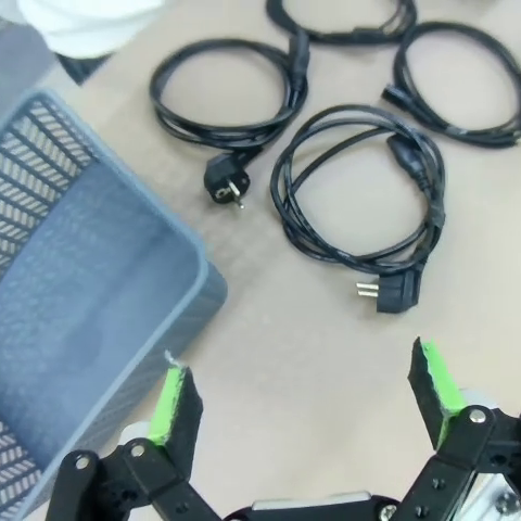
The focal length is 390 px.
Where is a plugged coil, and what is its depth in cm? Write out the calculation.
Location: (358, 195)
Edge pixels: (292, 139), (434, 248)
Size in the image = sqrt((434 - 292)**2 + (248 - 139)**2) = 179 px
Actual size ~ 15.6 cm
Distance from the camera = focal length * actual size / size in the image = 390 * 15.6 / 179 = 34.0 cm
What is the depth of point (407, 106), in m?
0.36
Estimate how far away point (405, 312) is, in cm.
34.1
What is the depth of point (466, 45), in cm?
39.0
